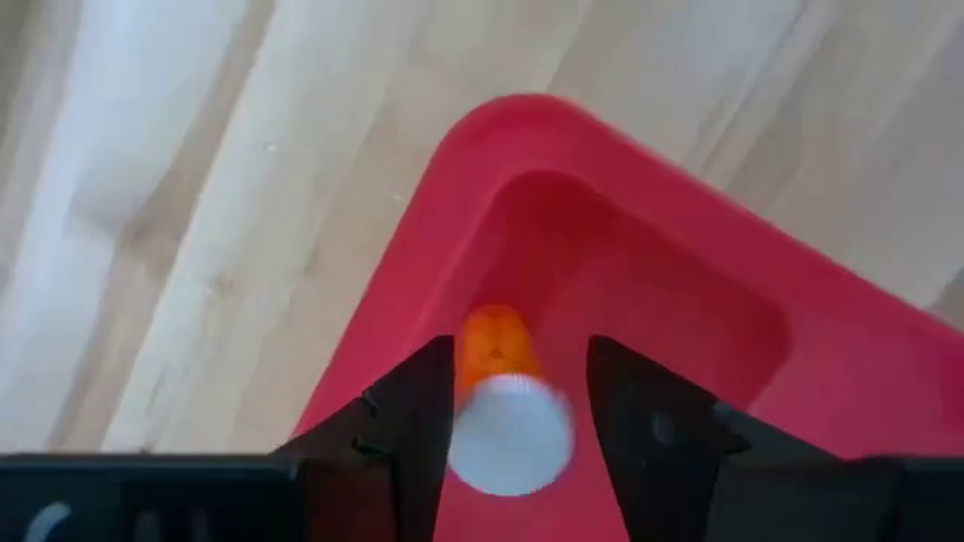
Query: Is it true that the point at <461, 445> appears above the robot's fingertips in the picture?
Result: no
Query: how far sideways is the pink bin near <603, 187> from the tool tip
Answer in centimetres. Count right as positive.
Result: +2.6
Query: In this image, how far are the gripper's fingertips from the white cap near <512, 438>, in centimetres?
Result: 1.9
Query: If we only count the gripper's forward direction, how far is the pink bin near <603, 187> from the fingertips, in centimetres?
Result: 5.5
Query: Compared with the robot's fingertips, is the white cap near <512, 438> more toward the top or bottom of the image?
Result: bottom
